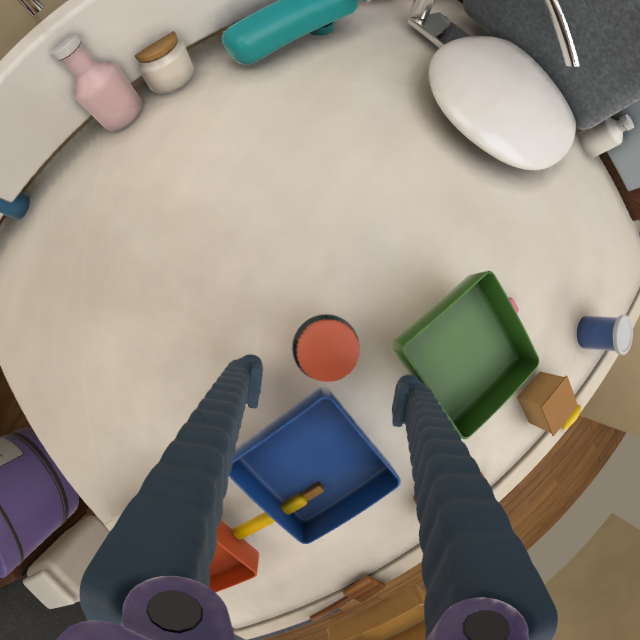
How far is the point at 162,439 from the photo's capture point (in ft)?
1.186

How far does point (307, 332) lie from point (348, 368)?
0.052m

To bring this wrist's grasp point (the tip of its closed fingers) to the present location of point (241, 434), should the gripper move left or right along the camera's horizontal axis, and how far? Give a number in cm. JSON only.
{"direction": "left", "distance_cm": 11.0}

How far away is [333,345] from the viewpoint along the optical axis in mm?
285

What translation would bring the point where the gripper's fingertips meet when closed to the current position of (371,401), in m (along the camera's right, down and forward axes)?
(0.058, 0.036, 0.085)

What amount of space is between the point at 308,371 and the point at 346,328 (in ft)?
0.177

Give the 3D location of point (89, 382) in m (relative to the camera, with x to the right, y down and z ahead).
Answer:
(-0.338, 0.092, 0.352)

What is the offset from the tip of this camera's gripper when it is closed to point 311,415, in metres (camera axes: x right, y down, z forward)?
(-0.017, 0.037, 0.032)

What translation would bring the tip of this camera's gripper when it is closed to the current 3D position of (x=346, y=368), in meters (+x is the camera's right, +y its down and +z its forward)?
(0.017, -0.023, -0.009)

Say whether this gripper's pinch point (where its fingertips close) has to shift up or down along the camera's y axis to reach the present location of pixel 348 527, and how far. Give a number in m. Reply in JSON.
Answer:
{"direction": "down", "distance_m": 0.242}

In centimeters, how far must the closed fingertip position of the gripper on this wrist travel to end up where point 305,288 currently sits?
13.5

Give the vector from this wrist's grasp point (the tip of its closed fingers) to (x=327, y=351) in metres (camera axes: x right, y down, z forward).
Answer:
(-0.001, -0.040, -0.011)

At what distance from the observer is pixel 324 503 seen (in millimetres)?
330

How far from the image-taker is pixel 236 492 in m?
0.370

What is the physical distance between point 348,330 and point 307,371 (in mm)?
55

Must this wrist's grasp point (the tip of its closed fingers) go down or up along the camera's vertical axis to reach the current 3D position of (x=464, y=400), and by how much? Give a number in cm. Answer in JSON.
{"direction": "down", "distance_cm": 3.1}

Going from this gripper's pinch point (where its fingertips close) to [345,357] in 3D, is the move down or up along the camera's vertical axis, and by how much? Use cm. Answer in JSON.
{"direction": "up", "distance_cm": 3.4}

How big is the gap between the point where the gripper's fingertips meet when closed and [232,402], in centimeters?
14.3

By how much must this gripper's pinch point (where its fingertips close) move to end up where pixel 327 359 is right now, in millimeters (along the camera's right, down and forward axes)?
(-1, -32, -10)

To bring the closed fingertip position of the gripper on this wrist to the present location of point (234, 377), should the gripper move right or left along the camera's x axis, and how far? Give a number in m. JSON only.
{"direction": "left", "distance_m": 0.074}
